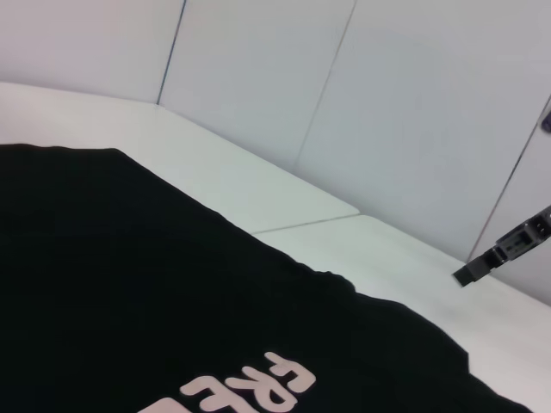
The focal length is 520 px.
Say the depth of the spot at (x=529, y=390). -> 21 inches.
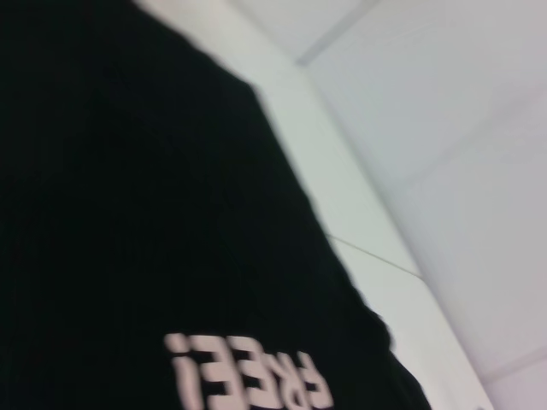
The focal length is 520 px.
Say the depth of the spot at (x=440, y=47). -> 42 inches.
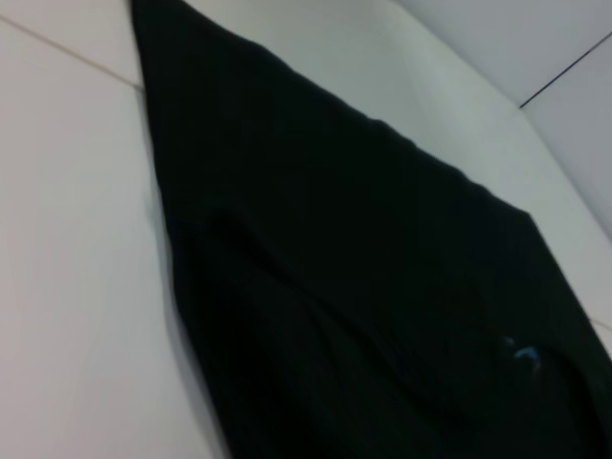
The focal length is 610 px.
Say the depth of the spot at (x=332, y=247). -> 14 inches.
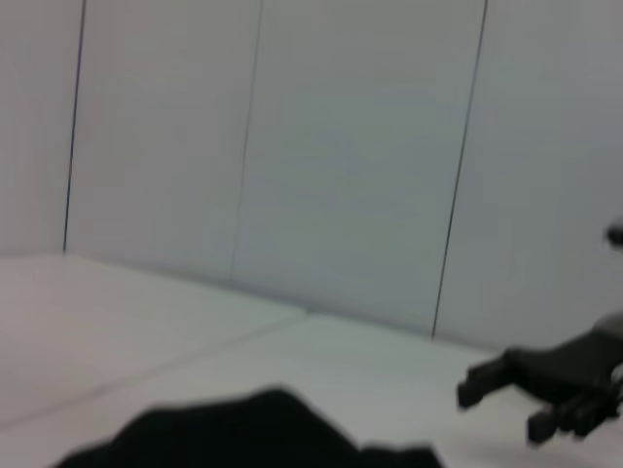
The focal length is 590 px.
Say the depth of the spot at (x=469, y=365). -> 31 inches.
